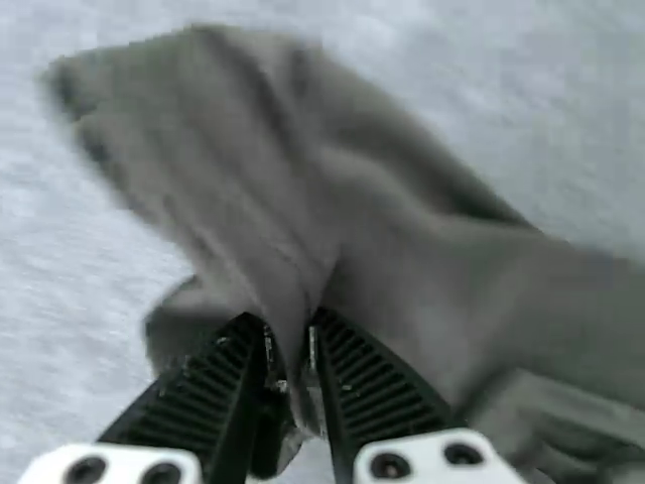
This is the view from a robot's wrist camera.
depth of the shirt at (x=333, y=212) (centimetres):
16
which nearer point (x=457, y=203) vs point (x=36, y=340):
point (x=457, y=203)
point (x=634, y=252) depth estimate (centimetres):
18
point (x=520, y=143) / the shirt at (x=333, y=212) distance (centimetres):
7
farther from viewpoint point (x=298, y=457) vs point (x=593, y=271):
point (x=298, y=457)
estimated depth of point (x=520, y=143) (centimetres):
16
point (x=415, y=53) depth (centimetres):
15
